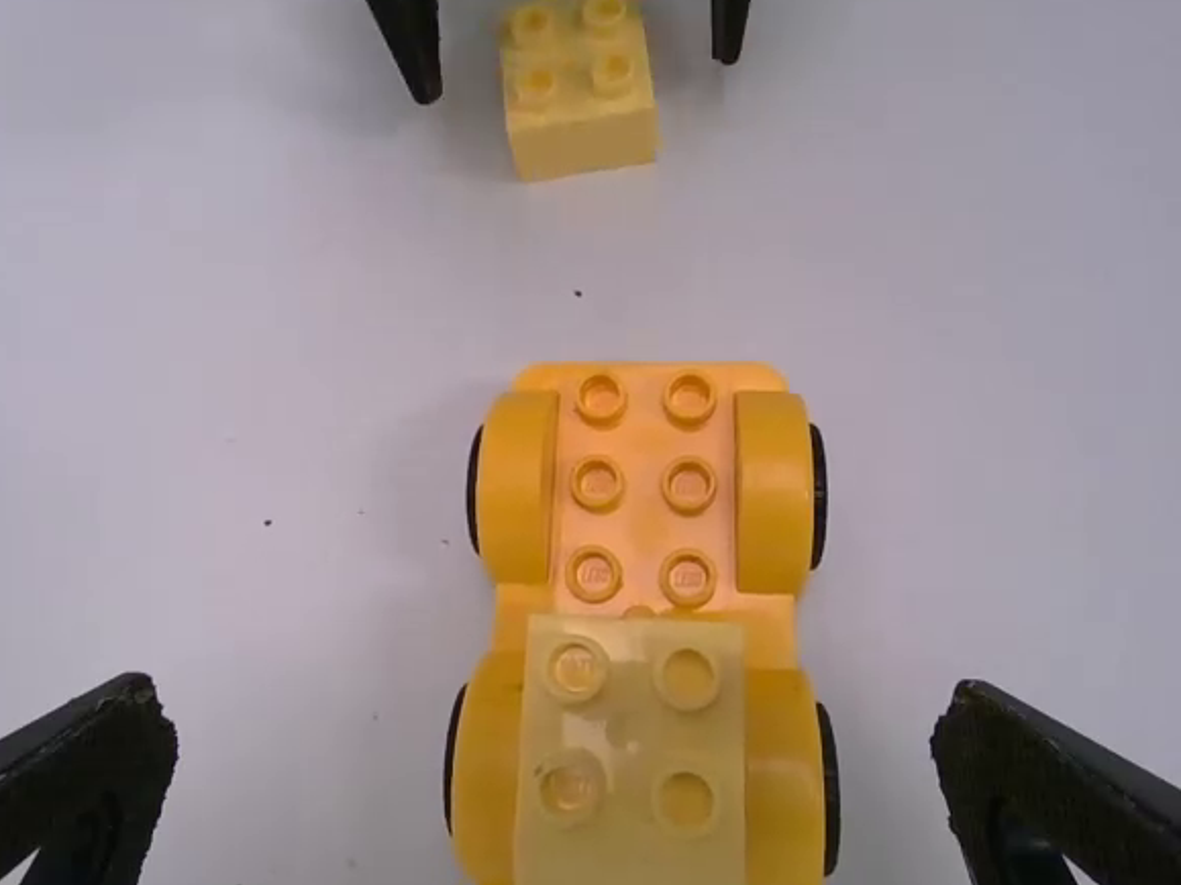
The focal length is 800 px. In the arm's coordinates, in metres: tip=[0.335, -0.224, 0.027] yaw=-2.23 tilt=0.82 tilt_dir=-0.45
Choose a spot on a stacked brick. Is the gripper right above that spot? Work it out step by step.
Stacked brick: at (629, 824)
Where the gripper would land: (580, 721)
Offset right in the image ≈ 0.007 m
Offset up in the image ≈ -0.014 m
Image right, in the arm's axes = (cos(yaw), sin(yaw)) = (cos(-2.23), sin(-2.23)) = (-0.612, -0.790)
Image up, in the arm's axes = (-sin(yaw), cos(yaw)) = (0.790, -0.612)
Move = offset right × image right + offset up × image up = 0.007 × (-0.612, -0.790) + (-0.014) × (0.790, -0.612) = (-0.015, 0.003) m
New position = tip + move = (0.335, -0.224) + (-0.015, 0.003) = (0.320, -0.221) m
Length of the move = √((-0.015)² + 0.003²) = 0.015 m
Lined up (within 0.02 m)? 0.015 < 0.02, so yes
